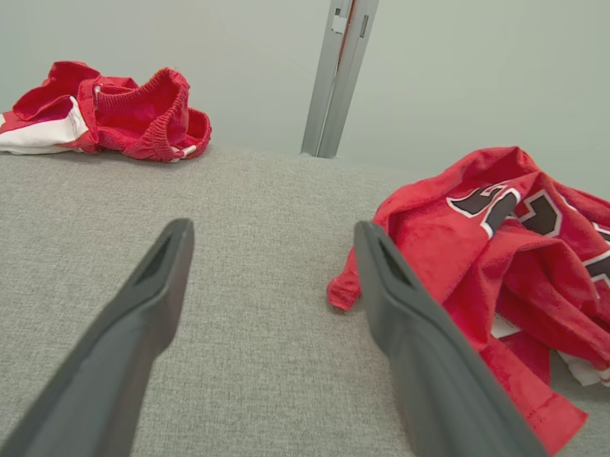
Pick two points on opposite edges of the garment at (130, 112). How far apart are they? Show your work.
True size ≈ 19.1 cm
Edge pixels: (14, 106), (207, 116)
Apparent size = √((207 - 14)² + (116 - 106)²) = 193 px
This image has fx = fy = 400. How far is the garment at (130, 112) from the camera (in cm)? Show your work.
Distance = focal length × true size / apparent size = 400 × 19.1 / 193 = 39.6 cm
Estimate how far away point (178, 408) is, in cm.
19.1
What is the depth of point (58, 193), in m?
0.325
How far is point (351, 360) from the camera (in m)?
0.225
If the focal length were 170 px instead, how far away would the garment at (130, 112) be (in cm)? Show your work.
Distance = focal length × true size / apparent size = 170 × 19.1 / 193 = 16.8 cm
